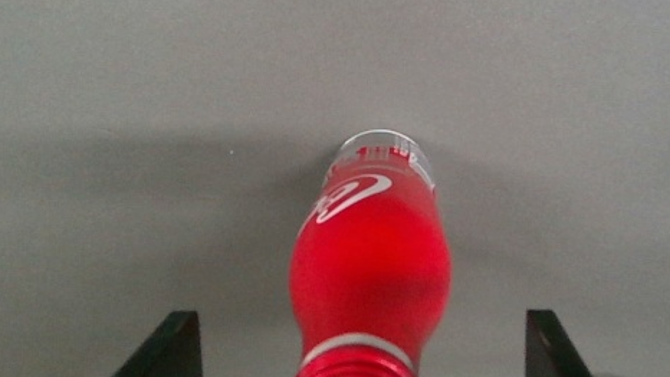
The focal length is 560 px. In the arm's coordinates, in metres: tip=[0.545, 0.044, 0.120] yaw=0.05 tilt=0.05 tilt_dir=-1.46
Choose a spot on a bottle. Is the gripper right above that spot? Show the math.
Bottle: pixel (368, 266)
Where the gripper would land: (357, 320)
Gap right in the picture ~ 0.004 m
Gap up in the picture ~ 0.015 m
Picture right, in the arm's axes = (cos(yaw), sin(yaw)) = (cos(0.05), sin(0.05)) = (0.999, 0.050)
Picture up, in the arm's axes = (-sin(yaw), cos(yaw)) = (-0.050, 0.999)
Move = gap right * picture right + gap up * picture up = 0.004 * (0.999, 0.050) + 0.015 * (-0.050, 0.999) = (0.003, 0.015) m
New position = tip + move = (0.545, 0.044) + (0.003, 0.015) = (0.548, 0.059) m
Distance to move = sqrt(0.003**2 + 0.015**2) = 0.015 m
Lined up (within 0.02 m)? 0.015 < 0.02, so yes
